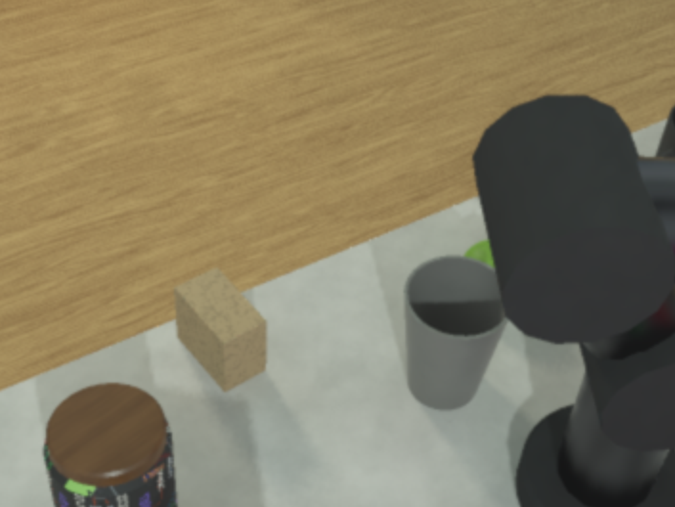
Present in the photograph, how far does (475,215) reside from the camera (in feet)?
3.919

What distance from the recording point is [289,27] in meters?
2.369

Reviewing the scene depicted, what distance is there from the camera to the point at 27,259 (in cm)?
193.0

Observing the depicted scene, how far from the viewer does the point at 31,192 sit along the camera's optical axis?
202.7 centimetres

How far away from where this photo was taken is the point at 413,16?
2425 millimetres

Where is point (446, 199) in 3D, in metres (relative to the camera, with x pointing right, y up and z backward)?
(0.187, 0.092, -2.072)

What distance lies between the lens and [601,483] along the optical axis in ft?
2.964

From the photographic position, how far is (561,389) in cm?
105.2

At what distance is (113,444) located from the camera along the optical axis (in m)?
0.826

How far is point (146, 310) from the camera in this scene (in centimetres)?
187.2
